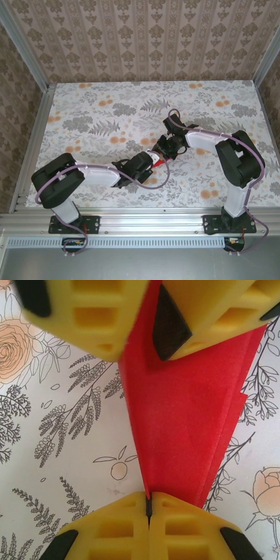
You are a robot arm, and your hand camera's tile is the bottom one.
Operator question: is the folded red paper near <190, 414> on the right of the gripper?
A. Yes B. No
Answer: A
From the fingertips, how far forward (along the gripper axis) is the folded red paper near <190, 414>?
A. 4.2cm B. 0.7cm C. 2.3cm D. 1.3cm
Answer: C
